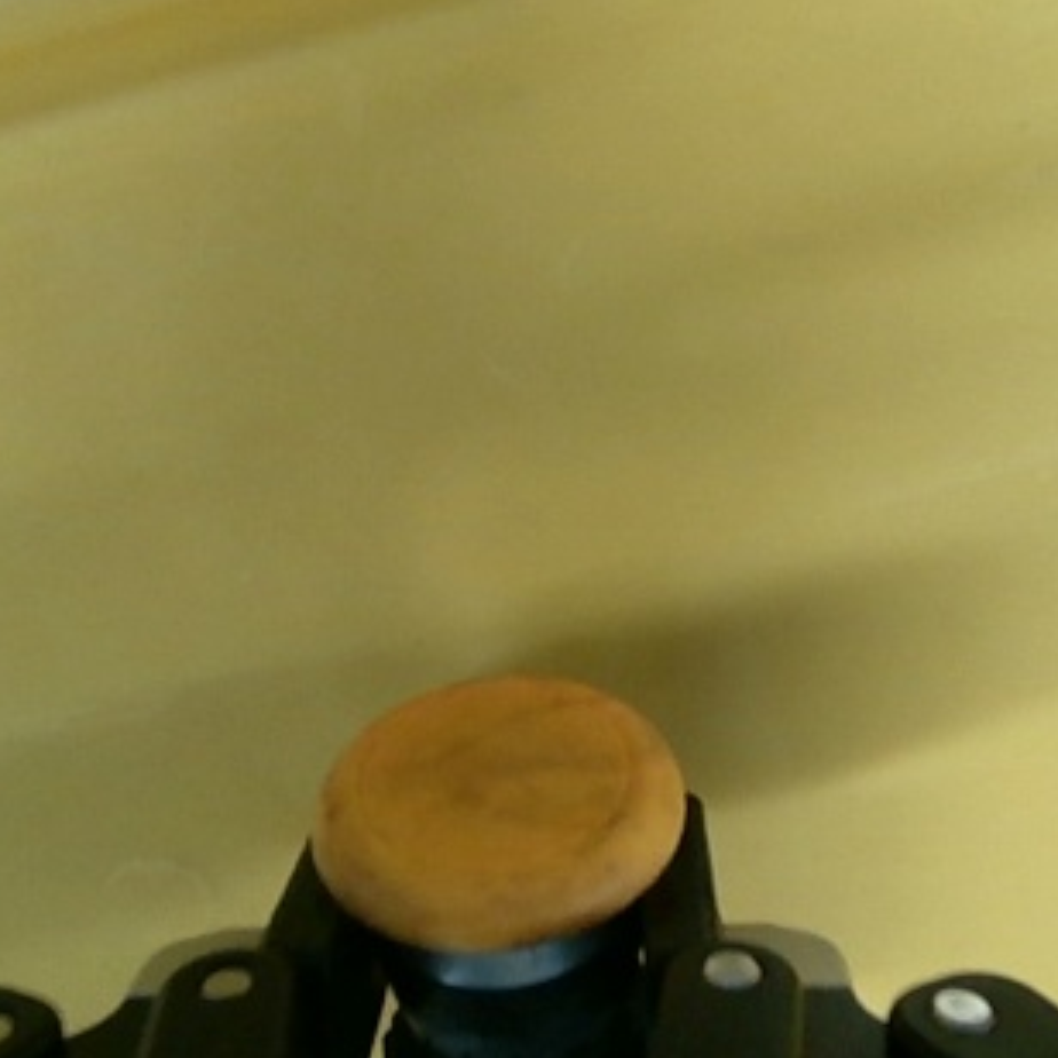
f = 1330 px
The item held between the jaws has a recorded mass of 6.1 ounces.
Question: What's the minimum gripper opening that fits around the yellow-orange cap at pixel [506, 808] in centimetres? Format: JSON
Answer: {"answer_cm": 3.8}

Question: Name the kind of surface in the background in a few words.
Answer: A plain, smooth yellowish surface

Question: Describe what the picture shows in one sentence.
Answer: A black gripper holds a dark object with a rounded orange-brown top in front of a blurry, plain yellowish surface.

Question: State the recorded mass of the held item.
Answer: 6.1 ounces

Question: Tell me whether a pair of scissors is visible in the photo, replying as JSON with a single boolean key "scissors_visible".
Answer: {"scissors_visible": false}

